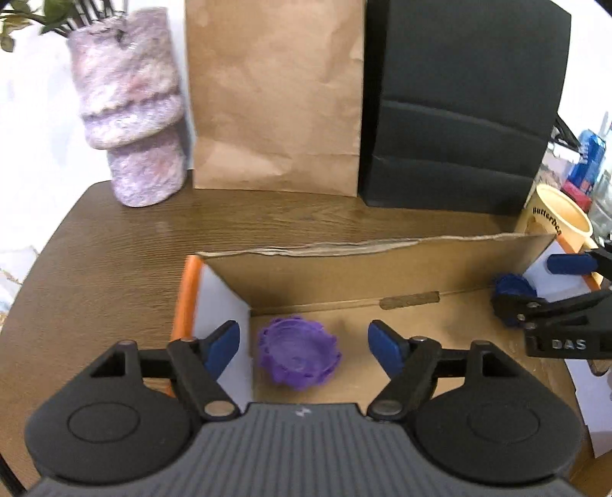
Operator: Would a ruler show the purple ridged cap located at (x=298, y=356) as wider than 8.8cm?
Robot: No.
Operator: Please estimate how far the brown paper bag located at (x=275, y=96) lies from the fuzzy lilac vase located at (x=134, y=115). Round it.
Robot: 15cm.
Operator: For the log: distance between the purple ridged cap located at (x=298, y=356) and the black bag located at (x=467, y=103)? Round it.
Robot: 29cm.
Operator: I'd like the distance from the camera to the black bag located at (x=467, y=103). Round it.
Robot: 24cm.
